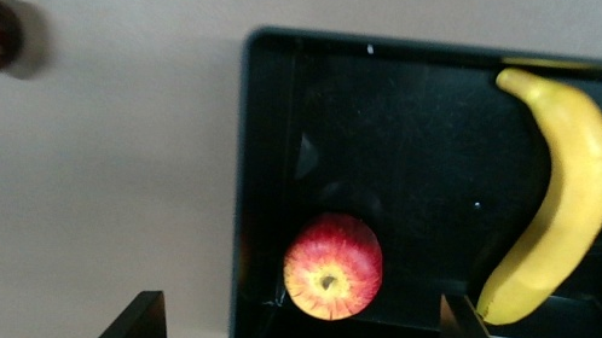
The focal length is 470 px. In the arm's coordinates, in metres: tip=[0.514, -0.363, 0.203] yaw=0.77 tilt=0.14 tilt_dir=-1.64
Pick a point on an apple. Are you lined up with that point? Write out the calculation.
Apple: pixel (333, 266)
Going straight down, the gripper lands at: (345, 174)
Error right in the picture ≈ -0.004 m
Error up in the picture ≈ -0.047 m
Picture right, in the arm's axes = (cos(yaw), sin(yaw)) = (cos(0.77), sin(0.77)) = (0.718, 0.696)
Picture up, in the arm's axes = (-sin(yaw), cos(yaw)) = (-0.696, 0.718)
Move = error right · picture right + error up · picture up = -0.004 · (0.718, 0.696) + (-0.047) · (-0.696, 0.718) = (0.030, -0.037) m
Goal = tip + move = (0.514, -0.363) + (0.030, -0.037) = (0.544, -0.400) m
Length of the move = √(0.030² + (-0.037)²) = 0.048 m
Lined up (within 0.02 m)? 0.048 ≥ 0.02, so no
